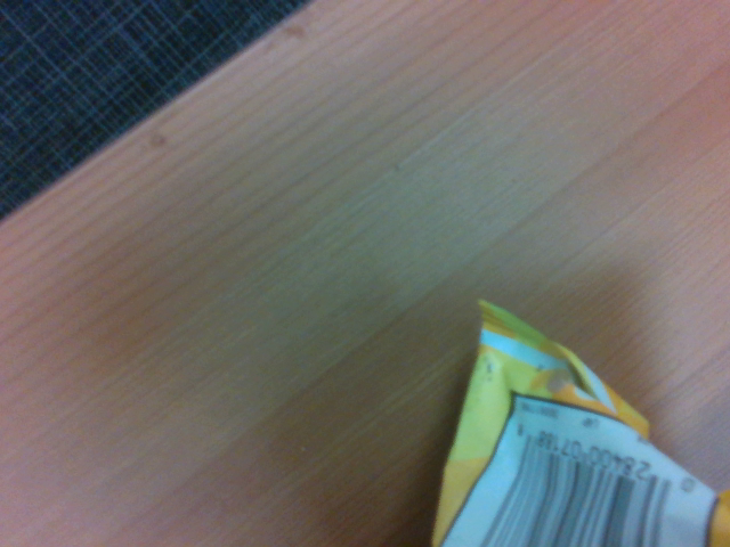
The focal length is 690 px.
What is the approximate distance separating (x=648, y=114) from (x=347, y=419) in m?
0.102

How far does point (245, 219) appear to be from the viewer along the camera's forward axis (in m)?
0.152

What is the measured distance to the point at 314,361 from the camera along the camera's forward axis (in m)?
0.159

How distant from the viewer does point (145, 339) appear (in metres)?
0.151

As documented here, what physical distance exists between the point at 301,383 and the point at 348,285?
0.025 m

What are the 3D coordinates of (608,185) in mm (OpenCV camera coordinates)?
(58, -20, 167)

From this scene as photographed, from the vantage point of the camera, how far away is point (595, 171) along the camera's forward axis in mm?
166

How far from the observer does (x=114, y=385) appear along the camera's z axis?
0.496 ft

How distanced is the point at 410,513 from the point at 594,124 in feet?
0.337

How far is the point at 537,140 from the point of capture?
163mm

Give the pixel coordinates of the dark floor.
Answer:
(103, 79)

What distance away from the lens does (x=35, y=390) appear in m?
0.148

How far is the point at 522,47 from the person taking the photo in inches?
6.29

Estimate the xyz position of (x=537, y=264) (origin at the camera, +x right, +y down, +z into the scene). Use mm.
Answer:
(41, -1, 166)

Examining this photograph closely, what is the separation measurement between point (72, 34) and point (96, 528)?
18.97 inches
